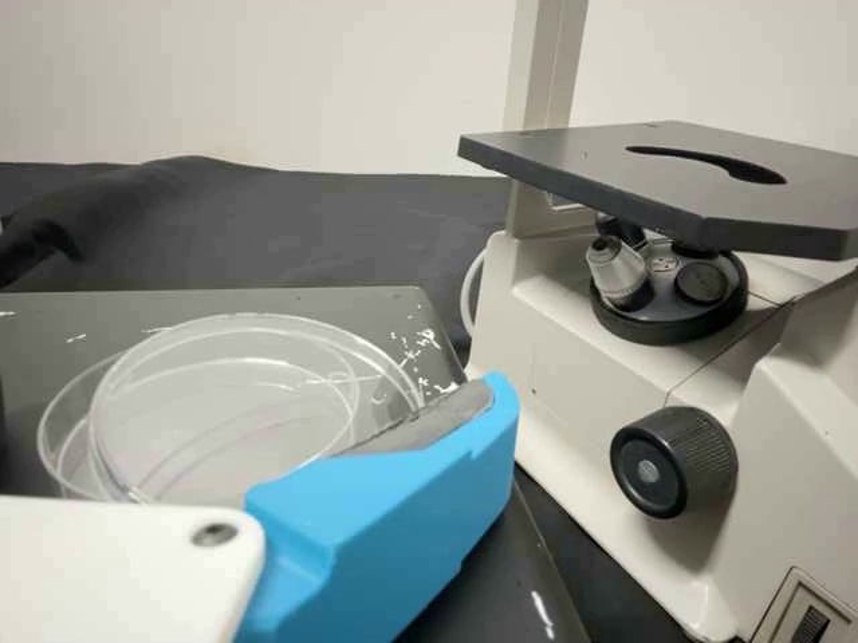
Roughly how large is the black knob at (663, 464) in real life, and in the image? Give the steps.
Actual size ~ 5.0 cm
Edge pixels: (617, 480), (730, 442)
Size in pixels = sqrt((730 - 617)**2 + (480 - 442)**2) = 119 px
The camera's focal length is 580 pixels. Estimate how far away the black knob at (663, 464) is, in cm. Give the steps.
Depth = focal length * actual size / size in pixels = 580 * 5.0 / 119 = 24.4 cm
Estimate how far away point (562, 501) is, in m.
0.32
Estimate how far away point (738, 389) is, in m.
0.26
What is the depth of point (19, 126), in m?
1.01
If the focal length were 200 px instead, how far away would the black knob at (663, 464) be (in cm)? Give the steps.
Depth = focal length * actual size / size in pixels = 200 * 5.0 / 119 = 8.4 cm
